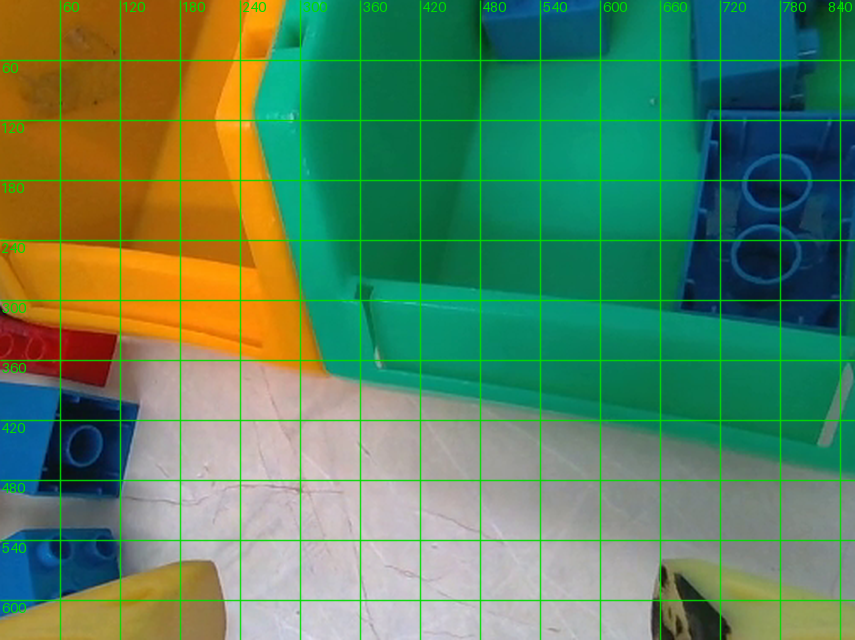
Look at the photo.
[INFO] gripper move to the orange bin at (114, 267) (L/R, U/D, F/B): Left by 8 centimetres, then up by 1 centimetre, then forward by 10 centimetres
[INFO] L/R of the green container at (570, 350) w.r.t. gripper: Right
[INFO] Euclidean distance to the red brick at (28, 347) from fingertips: 19 centimetres
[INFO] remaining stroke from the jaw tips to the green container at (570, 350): 5 centimetres
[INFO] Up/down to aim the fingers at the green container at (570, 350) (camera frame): Up
